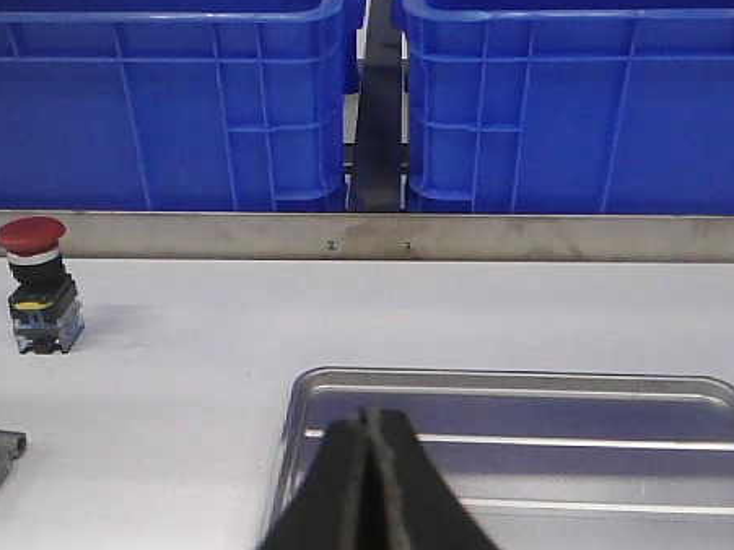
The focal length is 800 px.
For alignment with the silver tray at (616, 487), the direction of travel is right.
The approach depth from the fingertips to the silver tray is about 21.4 cm.
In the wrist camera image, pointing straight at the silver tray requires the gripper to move down.
